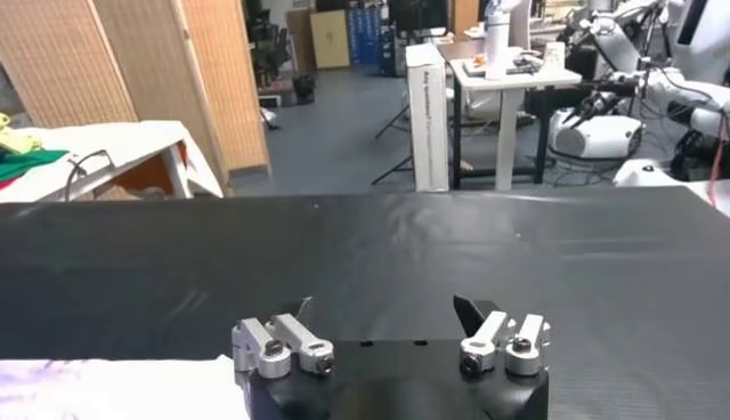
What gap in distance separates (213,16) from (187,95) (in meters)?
0.519

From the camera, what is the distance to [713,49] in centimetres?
143.5

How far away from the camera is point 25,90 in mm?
1968

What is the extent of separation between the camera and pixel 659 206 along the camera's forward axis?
1.553 ft

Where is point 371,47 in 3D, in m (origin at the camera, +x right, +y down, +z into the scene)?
(0.054, -2.639, 5.844)

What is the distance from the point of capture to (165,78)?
216.0 cm

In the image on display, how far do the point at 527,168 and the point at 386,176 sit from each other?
917mm

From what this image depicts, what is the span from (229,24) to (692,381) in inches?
107.67

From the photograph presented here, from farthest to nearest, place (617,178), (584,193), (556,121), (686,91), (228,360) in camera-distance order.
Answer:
1. (556,121)
2. (617,178)
3. (686,91)
4. (584,193)
5. (228,360)

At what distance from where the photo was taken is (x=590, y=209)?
48.2 cm

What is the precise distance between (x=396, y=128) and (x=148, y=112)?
213.7 cm

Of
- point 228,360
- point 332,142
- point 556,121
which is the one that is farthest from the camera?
point 332,142

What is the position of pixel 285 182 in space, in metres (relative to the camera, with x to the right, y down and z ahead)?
(-0.607, -0.257, 2.785)

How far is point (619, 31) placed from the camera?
2.256 meters

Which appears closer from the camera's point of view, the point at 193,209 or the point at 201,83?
the point at 193,209

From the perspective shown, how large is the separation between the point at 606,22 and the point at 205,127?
8.209 feet

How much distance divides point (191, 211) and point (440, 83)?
881 mm

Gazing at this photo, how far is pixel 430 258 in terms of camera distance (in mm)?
428

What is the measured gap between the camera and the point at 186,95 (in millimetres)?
2192

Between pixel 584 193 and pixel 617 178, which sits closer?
pixel 584 193

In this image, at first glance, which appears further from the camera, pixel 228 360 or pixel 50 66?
pixel 50 66

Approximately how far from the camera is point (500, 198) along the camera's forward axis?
533mm

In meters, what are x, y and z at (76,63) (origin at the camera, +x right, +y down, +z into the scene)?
(-1.573, -0.829, 2.011)
